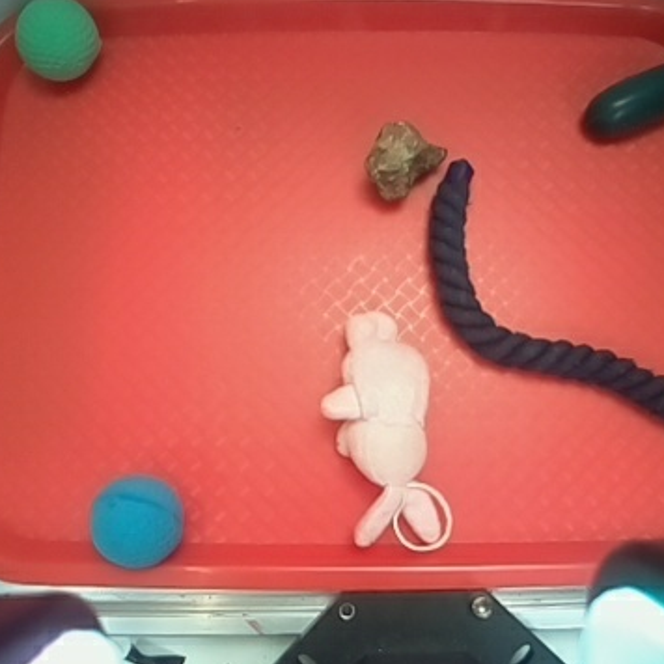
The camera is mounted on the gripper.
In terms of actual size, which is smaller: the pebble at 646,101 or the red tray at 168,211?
The pebble.
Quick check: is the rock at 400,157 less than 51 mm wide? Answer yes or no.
Yes.
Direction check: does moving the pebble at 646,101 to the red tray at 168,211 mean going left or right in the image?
Left.
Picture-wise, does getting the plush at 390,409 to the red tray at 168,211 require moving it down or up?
Up.
